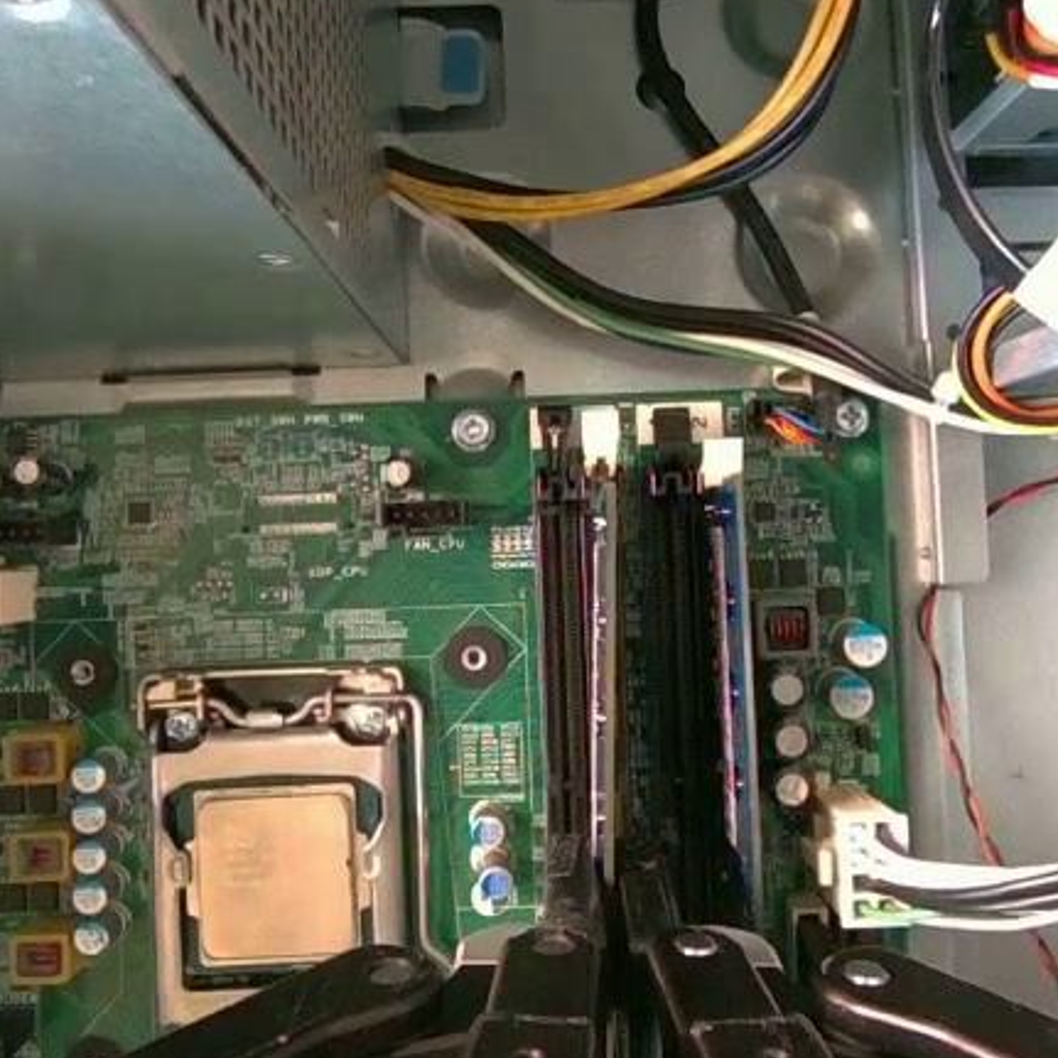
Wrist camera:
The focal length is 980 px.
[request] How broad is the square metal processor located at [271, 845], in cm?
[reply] roughly 3.0 centimeters
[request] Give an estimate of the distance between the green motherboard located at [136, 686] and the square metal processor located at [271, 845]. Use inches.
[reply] It's about 1.6 inches.
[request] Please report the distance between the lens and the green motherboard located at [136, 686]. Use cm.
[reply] I'd estimate 18.6 centimeters.
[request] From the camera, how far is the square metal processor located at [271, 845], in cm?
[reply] The camera is 18.0 centimeters from the square metal processor located at [271, 845].
